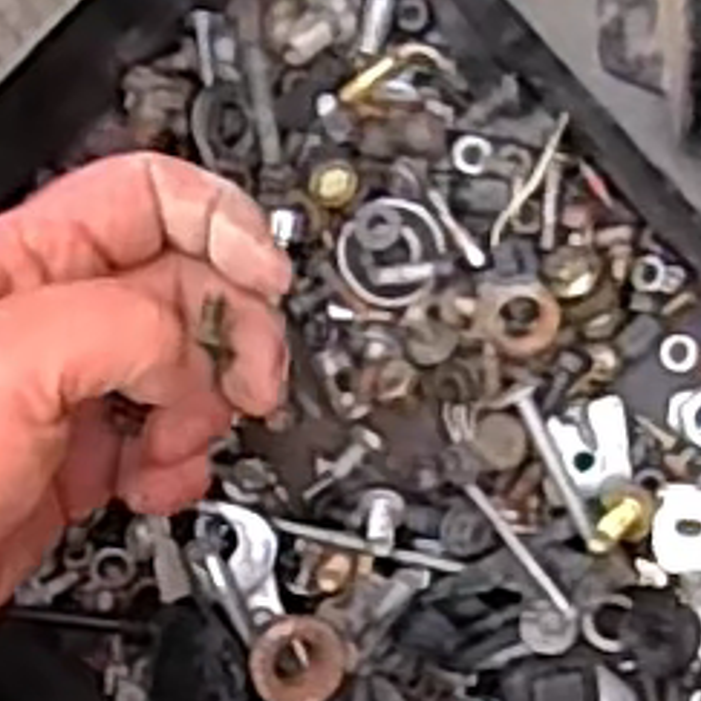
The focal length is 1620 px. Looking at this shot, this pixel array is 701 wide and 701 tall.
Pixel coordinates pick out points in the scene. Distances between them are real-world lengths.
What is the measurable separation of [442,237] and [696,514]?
0.10 meters

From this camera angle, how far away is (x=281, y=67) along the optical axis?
453 millimetres

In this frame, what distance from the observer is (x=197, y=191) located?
0.38 m

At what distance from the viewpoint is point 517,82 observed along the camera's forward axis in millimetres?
446

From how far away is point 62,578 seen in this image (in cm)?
46.0

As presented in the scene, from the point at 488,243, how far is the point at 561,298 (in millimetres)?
26

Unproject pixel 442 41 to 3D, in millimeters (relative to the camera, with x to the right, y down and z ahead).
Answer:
(26, -83, 452)

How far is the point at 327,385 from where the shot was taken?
46.0 cm

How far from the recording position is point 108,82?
443mm

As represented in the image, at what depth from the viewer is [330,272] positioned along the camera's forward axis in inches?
17.98

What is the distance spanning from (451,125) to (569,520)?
0.373ft

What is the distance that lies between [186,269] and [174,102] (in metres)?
0.07

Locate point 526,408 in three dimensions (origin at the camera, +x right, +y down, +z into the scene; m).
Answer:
(0.048, 0.016, 0.442)

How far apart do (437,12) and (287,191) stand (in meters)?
0.06

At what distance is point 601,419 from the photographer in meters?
0.45

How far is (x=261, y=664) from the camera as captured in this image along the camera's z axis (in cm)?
42.8

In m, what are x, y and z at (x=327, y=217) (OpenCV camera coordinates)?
(-0.006, -0.036, 0.454)

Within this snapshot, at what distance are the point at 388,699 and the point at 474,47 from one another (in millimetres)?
178
